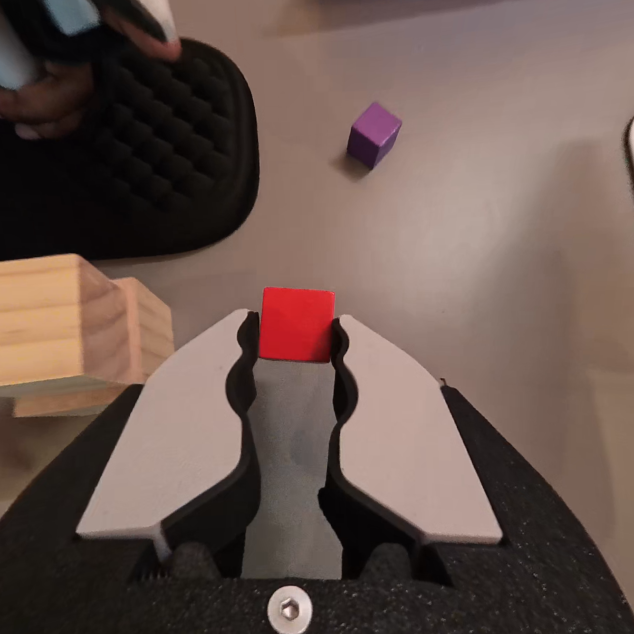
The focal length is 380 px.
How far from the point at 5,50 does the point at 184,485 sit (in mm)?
191

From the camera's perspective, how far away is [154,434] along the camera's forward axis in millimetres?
76

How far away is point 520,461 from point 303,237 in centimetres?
16.9

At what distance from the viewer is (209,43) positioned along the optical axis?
246 mm

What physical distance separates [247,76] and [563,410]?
10.36 inches

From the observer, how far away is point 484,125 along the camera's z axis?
247 millimetres

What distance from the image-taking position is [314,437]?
7.64 inches

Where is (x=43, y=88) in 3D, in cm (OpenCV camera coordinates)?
(-12.0, -9.9, 16.8)

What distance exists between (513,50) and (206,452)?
305 mm

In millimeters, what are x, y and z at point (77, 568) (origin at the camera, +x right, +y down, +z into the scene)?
(-36, 38, 52)

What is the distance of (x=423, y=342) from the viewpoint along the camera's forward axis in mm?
211

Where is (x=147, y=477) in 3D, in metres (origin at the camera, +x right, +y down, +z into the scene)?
(-0.031, 0.030, 0.067)

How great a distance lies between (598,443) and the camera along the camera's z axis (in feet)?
0.674

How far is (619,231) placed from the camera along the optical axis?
9.32 inches

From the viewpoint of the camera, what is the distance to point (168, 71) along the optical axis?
0.216 m

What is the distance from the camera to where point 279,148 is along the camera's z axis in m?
0.232
